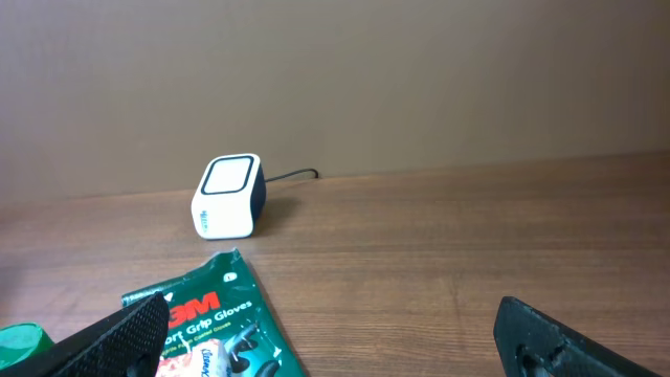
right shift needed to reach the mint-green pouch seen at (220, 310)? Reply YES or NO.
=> NO
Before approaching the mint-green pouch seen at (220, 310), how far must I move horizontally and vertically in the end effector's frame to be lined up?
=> Move the gripper 4.5in to the left and 7.2in down.
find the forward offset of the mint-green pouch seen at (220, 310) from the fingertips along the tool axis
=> About 7.3in, forward only.
